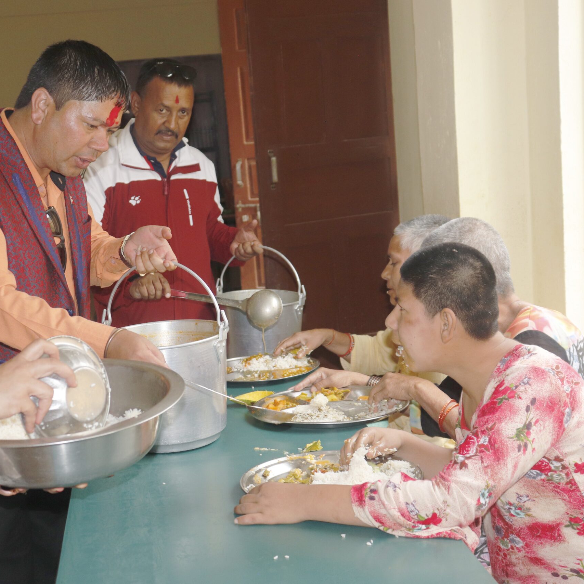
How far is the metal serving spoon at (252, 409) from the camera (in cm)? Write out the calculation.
Edges: (186, 384), (291, 419)
Actual size parallel to the image plane ≈ 30.7 cm
Apparent size = √((291 - 186)² + (419 - 384)²) = 111 px
Focal length ≈ 700 px
Distance from the camera = focal length × actual size / apparent size = 700 × 30.7 / 111 = 193.6 cm
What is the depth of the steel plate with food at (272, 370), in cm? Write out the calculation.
Edges: (226, 373), (318, 361)
Actual size parallel to the image plane ≈ 33.4 cm
Apparent size = √((318 - 226)² + (373 - 361)²) = 93 px
Distance from the camera = focal length × actual size / apparent size = 700 × 33.4 / 93 = 251.4 cm
